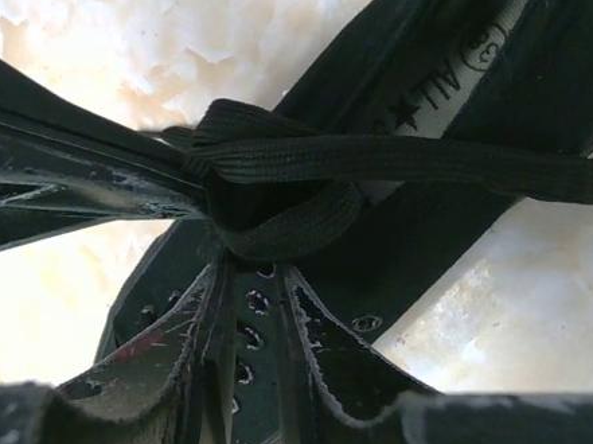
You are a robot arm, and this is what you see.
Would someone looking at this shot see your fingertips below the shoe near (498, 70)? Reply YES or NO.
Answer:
YES
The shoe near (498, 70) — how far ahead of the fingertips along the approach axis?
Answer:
0.2 inches
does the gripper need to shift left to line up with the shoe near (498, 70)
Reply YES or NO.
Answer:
NO
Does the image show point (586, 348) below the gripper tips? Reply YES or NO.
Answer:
YES
